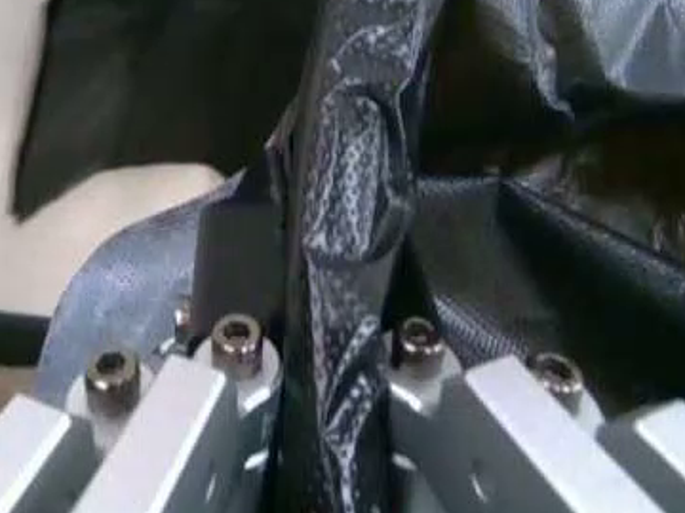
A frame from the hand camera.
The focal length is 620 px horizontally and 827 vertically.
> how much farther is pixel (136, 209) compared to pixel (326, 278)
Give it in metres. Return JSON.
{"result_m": 0.364}
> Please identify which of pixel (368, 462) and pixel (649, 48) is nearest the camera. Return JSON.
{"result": "pixel (368, 462)"}
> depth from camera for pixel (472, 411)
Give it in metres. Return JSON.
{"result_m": 0.083}
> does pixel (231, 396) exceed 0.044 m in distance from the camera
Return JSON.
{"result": true}
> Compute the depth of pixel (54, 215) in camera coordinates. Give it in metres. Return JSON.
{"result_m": 0.434}
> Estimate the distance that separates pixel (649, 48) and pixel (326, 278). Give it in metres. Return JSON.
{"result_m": 0.106}
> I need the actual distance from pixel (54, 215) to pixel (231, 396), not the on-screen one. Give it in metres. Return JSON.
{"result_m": 0.405}
